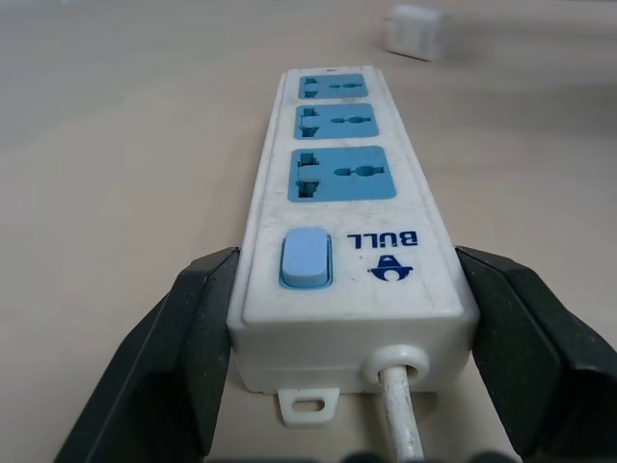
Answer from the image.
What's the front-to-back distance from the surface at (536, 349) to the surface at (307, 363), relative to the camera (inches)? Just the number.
1.1
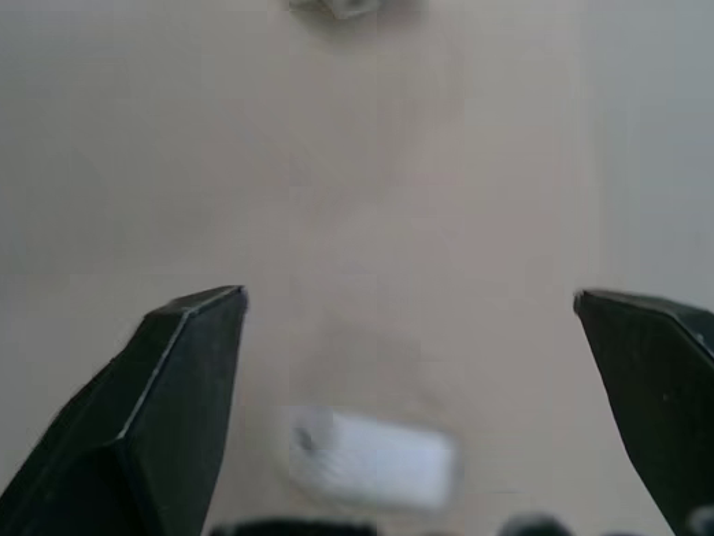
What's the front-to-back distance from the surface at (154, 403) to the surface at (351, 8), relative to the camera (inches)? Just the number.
5.5
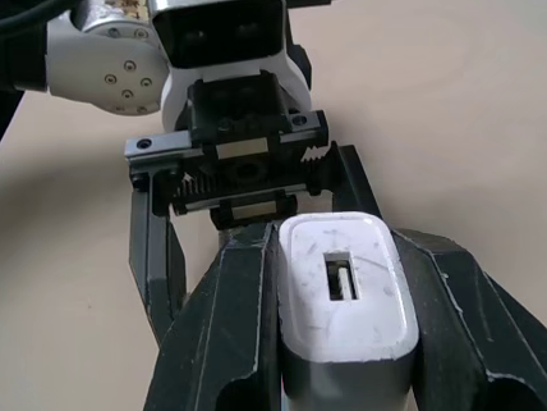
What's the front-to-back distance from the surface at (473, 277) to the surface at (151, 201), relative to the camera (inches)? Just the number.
4.2
